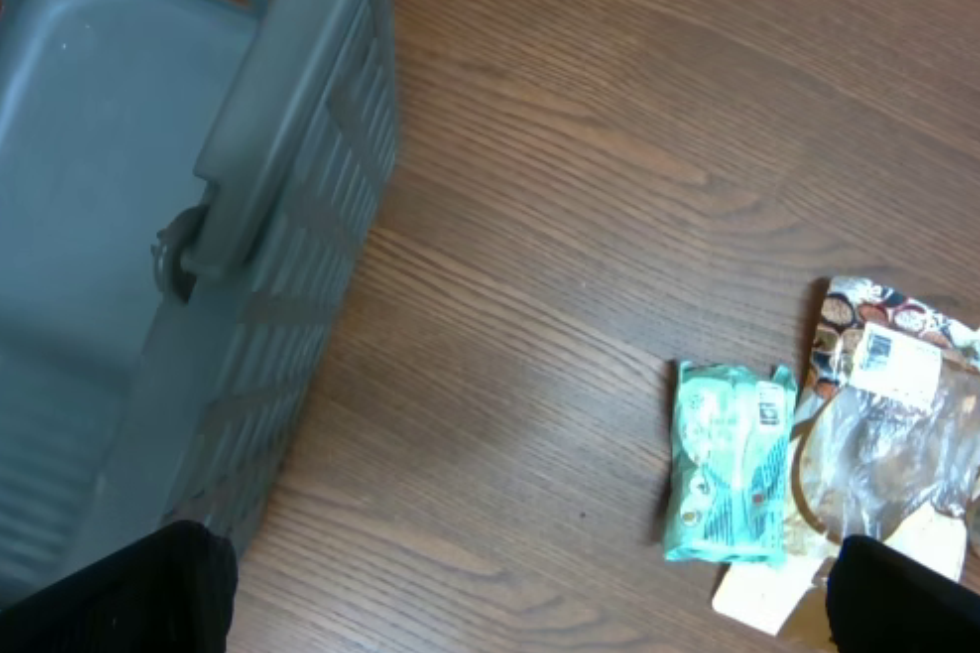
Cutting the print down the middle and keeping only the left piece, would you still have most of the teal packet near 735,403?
no

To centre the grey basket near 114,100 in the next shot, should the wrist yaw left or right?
left

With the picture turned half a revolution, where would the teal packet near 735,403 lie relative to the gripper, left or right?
left

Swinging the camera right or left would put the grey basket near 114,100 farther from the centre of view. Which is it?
right

